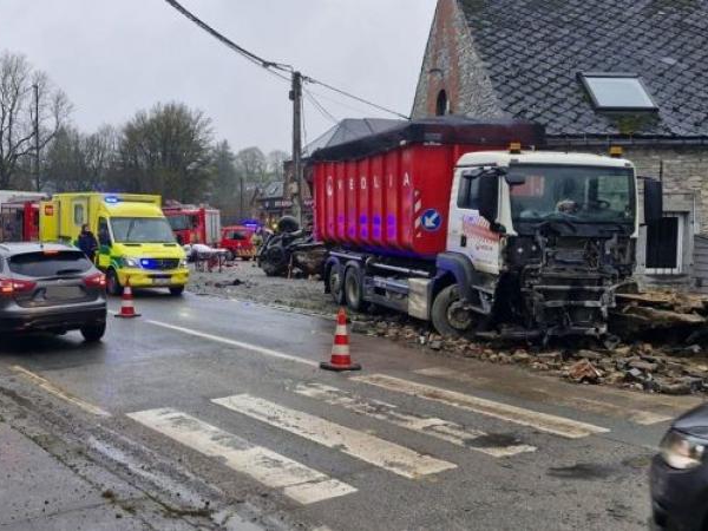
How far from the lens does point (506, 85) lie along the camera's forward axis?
19967mm

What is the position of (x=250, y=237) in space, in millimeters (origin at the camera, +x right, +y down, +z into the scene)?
(-5612, -1507, 42865)

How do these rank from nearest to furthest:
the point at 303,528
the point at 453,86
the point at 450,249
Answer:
the point at 303,528 < the point at 450,249 < the point at 453,86

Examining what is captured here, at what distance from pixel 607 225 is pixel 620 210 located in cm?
39

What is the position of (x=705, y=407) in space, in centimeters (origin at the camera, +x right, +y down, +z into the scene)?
(175, 71, 395)

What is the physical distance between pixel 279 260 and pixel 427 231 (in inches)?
551

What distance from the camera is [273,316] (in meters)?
16.0

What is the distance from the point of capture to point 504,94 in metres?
19.7

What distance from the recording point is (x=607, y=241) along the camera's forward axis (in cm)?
1098

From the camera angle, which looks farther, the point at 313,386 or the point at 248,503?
the point at 313,386

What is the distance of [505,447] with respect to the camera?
6556 mm

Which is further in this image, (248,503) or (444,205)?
(444,205)

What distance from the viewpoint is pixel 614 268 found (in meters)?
11.0

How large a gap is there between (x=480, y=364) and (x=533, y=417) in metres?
3.08

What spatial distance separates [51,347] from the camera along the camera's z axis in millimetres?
12067

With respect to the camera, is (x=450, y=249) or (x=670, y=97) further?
(x=670, y=97)

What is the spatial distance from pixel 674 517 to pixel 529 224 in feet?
24.9

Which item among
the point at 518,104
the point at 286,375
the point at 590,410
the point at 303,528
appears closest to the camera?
the point at 303,528

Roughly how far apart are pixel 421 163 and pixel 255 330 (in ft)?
13.3

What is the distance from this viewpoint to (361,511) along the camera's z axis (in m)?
5.10

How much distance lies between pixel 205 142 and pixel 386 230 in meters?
53.0

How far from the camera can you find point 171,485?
18.6 feet

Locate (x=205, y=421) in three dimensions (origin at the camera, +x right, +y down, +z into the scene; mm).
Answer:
(-1395, 1473, 7427)
